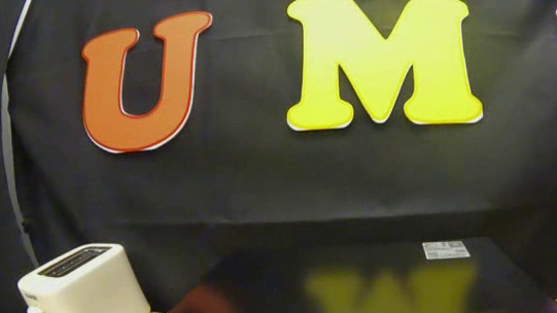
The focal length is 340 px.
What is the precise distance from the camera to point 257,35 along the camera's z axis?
58.3 cm

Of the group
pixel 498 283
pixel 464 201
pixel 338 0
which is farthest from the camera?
pixel 338 0

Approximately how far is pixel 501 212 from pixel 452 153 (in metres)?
0.157

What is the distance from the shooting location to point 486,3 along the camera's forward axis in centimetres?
50.0

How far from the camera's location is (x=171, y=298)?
0.594 m

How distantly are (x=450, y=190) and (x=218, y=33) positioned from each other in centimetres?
54.5

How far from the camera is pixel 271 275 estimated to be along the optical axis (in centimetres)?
31.1

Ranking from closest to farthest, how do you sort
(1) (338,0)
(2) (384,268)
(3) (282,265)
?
(2) (384,268) → (3) (282,265) → (1) (338,0)

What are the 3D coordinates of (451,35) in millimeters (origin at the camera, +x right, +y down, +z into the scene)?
(302, -270, 517)

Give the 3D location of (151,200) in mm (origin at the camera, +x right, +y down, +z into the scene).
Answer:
(-251, 87, 603)

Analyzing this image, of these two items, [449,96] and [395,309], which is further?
[449,96]

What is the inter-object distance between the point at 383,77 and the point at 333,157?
18.2cm

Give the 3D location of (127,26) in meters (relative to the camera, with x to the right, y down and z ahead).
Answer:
(-0.361, -0.326, 0.629)

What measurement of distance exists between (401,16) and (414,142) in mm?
276

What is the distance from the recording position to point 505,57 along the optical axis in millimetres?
490

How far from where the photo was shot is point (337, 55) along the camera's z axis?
55.7 cm

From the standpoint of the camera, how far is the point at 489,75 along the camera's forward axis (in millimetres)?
497

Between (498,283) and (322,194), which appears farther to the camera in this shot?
(322,194)

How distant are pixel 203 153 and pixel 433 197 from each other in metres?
0.417

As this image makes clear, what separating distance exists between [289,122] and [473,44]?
0.379 m

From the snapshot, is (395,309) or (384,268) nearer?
(395,309)

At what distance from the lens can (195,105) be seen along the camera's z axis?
23.50 inches

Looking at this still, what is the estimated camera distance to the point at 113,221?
0.617m
